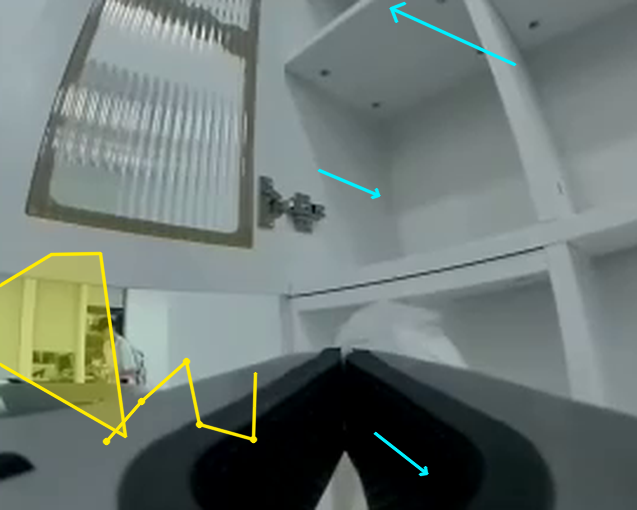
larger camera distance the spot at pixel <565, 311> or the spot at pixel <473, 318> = spot at pixel <473, 318>
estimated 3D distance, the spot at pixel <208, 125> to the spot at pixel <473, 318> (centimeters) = 43.2
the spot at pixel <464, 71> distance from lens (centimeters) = 48.3
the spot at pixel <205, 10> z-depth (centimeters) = 38.8
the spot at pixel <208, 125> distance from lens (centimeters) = 36.7
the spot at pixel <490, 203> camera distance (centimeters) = 47.8
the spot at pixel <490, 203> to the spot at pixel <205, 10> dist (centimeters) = 48.1
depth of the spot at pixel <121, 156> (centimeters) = 29.7
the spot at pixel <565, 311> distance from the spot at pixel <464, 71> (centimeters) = 43.4
